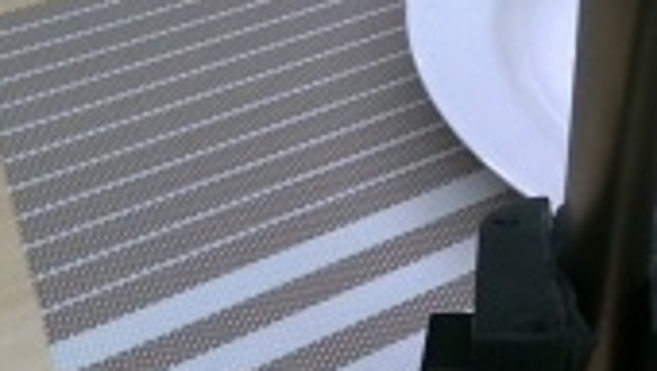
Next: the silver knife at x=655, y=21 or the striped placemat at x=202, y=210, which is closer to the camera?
the silver knife
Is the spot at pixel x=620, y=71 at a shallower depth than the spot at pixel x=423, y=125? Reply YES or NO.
YES
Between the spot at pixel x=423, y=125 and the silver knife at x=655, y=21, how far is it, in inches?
9.1 in
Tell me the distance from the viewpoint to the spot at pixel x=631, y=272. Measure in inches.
3.2 in
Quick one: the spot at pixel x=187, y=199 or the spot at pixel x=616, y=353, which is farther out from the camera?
the spot at pixel x=187, y=199
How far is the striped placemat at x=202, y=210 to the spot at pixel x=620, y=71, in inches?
8.9 in
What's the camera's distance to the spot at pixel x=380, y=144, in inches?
11.5 in
